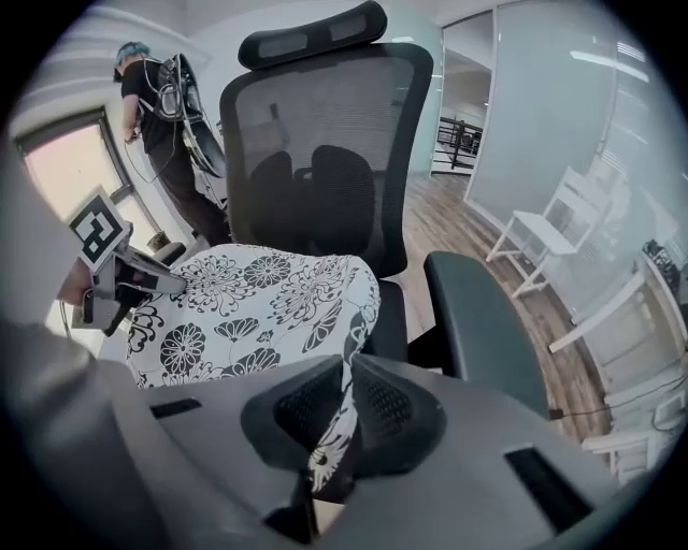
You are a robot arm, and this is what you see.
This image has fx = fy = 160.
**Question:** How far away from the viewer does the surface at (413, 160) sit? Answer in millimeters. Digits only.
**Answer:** 1847

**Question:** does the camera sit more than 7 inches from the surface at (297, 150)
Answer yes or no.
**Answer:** Yes

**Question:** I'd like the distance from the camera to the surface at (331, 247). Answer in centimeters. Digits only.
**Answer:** 37.9

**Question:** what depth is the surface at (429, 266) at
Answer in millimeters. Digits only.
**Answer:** 166

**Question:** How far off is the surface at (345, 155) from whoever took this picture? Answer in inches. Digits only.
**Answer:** 10.7

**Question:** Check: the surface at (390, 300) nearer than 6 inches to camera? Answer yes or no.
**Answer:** No

